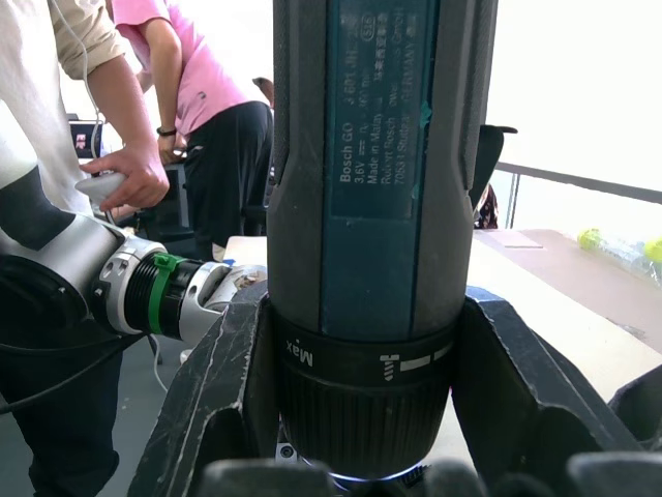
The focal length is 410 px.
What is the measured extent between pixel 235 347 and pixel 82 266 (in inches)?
9.69

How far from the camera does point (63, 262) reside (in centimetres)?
25.2

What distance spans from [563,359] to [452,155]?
0.037m

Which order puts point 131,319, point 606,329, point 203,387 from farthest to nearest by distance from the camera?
point 606,329 → point 131,319 → point 203,387

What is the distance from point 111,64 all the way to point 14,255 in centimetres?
56.9

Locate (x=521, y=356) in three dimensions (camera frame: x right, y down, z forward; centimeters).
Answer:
(2.9, 1.7, 6.3)

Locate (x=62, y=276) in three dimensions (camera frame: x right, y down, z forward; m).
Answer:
(-0.169, 0.019, 0.248)

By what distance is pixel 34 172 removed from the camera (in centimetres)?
23.1

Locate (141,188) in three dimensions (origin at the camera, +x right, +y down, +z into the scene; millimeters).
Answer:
(-311, -92, 645)

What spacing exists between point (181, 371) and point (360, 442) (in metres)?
0.037

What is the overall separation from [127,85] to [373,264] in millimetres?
776

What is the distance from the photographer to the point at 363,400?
73mm

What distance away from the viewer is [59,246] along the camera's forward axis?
0.831 ft

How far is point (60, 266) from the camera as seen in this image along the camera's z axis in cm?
24.9

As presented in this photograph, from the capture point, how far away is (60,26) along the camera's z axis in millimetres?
615

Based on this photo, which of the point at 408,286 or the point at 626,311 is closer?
the point at 408,286

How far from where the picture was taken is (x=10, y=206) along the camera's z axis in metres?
0.225

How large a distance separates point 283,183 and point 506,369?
4.6cm

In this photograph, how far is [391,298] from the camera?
2.64 inches

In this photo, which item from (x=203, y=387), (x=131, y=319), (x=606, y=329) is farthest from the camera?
(x=606, y=329)

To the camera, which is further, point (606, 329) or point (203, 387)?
point (606, 329)

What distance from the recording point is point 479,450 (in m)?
0.074

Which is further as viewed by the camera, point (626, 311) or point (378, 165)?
point (626, 311)
